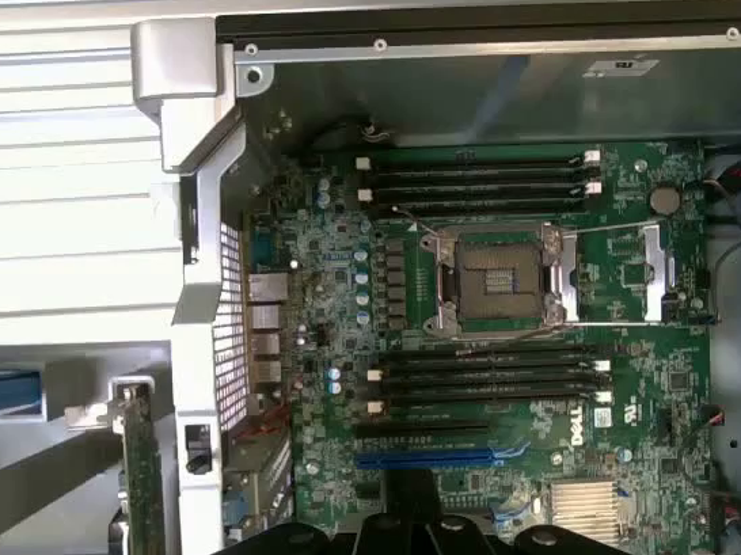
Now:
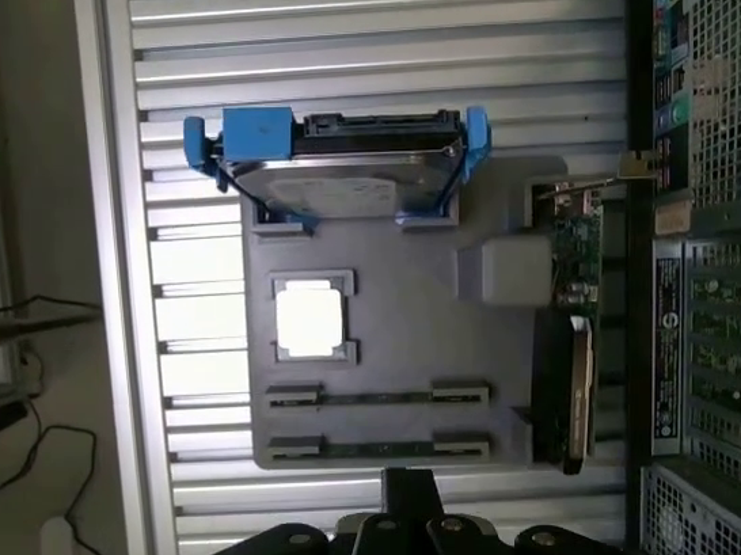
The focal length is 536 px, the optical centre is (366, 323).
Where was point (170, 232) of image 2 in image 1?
out of view
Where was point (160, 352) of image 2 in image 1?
out of view
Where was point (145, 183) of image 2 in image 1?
out of view
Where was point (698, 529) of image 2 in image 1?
out of view
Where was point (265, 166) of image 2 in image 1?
out of view
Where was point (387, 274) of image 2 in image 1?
[20, 453]
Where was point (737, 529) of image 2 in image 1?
out of view
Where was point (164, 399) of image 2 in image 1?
out of view
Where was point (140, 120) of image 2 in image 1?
out of view
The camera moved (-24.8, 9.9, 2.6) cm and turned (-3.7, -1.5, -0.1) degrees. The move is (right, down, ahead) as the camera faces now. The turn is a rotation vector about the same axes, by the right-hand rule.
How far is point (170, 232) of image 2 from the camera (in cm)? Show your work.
In image 1: out of view, so can't triangulate
Estimated depth: about 37.1 cm
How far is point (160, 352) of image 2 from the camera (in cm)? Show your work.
In image 1: out of view, so can't triangulate
Estimated depth: about 37.8 cm
